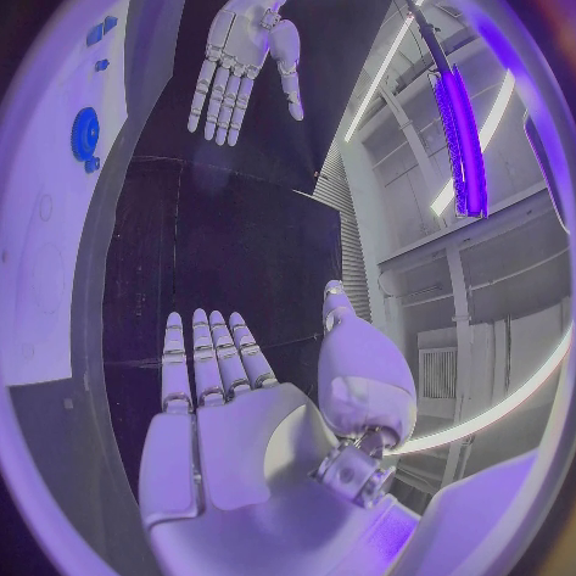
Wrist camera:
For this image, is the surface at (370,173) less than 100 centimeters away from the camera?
no
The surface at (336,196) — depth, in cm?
approx. 142.2 centimeters
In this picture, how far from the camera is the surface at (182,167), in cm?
approx. 70.5 centimeters
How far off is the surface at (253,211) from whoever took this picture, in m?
approx. 0.889 meters
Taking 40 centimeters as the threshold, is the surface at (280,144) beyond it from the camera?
yes
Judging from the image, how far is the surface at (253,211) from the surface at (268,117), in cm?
approx. 44.8 centimeters
